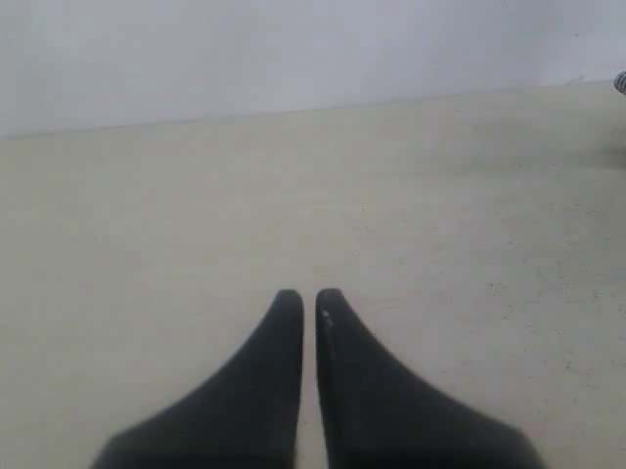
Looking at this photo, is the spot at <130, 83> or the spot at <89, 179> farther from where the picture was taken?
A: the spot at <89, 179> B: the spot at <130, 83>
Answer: B
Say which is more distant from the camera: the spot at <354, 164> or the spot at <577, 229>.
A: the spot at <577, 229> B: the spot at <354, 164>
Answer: B
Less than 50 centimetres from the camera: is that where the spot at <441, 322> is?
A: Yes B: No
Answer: A
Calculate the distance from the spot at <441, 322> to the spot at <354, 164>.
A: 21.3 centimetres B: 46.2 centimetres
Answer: A
